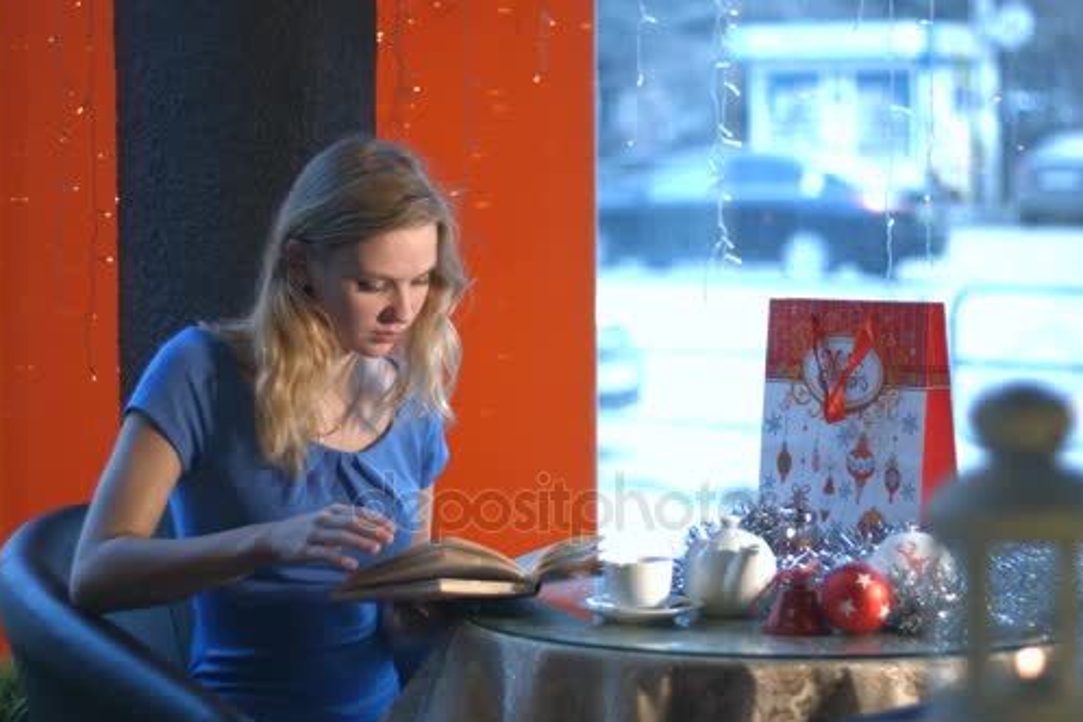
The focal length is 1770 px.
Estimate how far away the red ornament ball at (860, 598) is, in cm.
200.2
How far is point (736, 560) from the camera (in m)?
2.117
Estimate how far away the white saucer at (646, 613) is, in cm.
207.0
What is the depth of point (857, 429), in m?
2.301
